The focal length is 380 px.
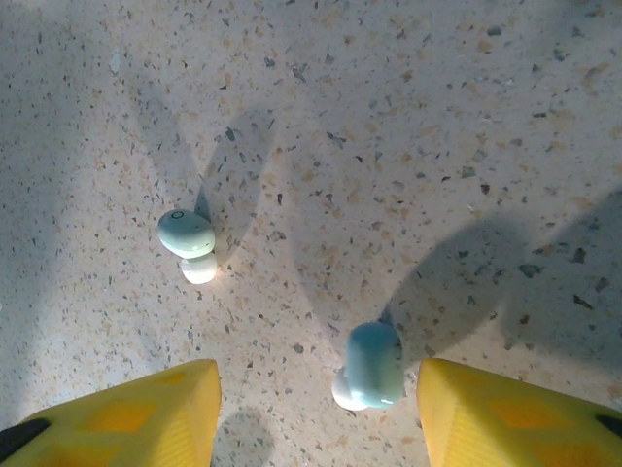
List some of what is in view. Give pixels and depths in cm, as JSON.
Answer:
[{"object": "earbud", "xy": [371, 362], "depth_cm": 9.7}]

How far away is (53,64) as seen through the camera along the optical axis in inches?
7.15

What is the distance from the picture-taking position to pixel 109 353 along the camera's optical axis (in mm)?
181

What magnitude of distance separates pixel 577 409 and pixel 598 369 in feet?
0.076

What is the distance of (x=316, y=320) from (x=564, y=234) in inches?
2.74

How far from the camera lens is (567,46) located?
0.259 feet

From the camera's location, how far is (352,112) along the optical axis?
105mm

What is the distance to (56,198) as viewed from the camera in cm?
19.3

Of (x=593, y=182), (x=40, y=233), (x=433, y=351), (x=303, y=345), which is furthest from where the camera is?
(x=40, y=233)

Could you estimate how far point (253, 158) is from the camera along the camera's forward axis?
4.90 inches

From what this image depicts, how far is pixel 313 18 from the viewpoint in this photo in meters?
0.108

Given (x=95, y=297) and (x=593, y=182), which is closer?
(x=593, y=182)

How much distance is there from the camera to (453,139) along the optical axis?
0.303ft

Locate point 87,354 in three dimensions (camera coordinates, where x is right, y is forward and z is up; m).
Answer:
(-0.114, 0.192, -0.060)

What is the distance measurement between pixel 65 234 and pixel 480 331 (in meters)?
0.195

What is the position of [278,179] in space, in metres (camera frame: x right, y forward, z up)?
(-0.011, 0.120, 0.018)

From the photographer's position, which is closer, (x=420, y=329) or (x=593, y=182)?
(x=593, y=182)

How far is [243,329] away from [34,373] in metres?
0.177
